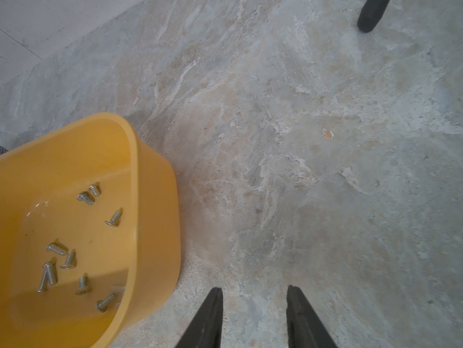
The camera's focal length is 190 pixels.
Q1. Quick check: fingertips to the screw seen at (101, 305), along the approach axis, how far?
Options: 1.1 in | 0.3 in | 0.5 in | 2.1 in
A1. 2.1 in

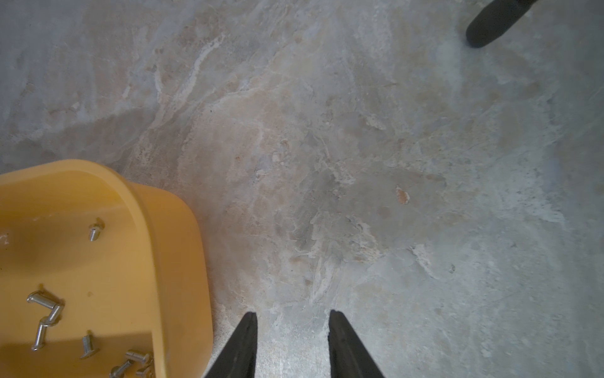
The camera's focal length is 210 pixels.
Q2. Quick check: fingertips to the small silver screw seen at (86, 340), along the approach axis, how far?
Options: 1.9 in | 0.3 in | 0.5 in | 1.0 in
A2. 1.9 in

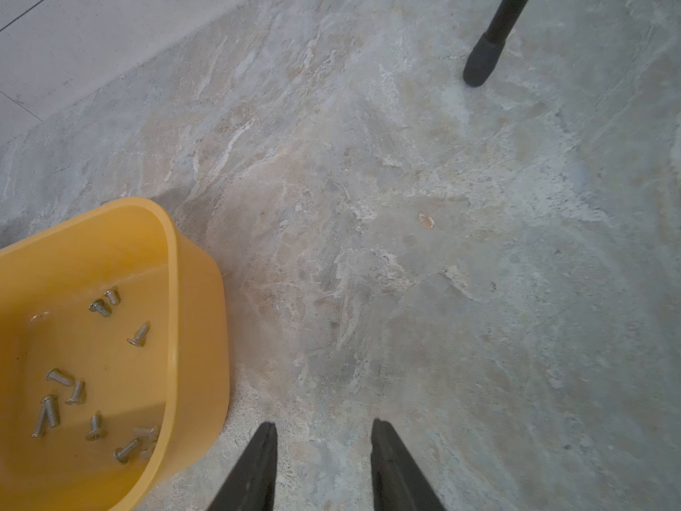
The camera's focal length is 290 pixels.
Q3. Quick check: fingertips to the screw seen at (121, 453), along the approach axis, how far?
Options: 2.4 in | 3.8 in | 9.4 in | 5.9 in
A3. 2.4 in

